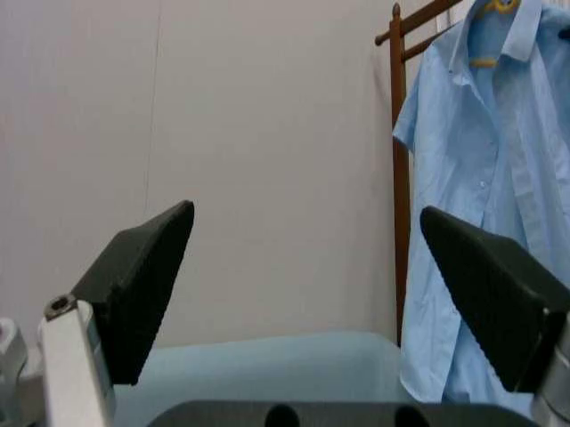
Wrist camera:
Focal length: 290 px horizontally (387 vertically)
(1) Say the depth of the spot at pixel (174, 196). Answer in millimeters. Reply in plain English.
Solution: Seen from the camera, the spot at pixel (174, 196) lies at a depth of 646 millimeters.
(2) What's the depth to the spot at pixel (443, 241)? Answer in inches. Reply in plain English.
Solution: The spot at pixel (443, 241) sits 4.5 inches from the camera.
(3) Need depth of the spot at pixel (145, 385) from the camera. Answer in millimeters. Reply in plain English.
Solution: Measured from the camera, the spot at pixel (145, 385) is 512 millimeters away.
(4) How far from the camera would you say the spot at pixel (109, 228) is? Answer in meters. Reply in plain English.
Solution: The camera is separated from the spot at pixel (109, 228) by 0.567 meters.
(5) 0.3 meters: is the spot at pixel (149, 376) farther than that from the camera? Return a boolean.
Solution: True
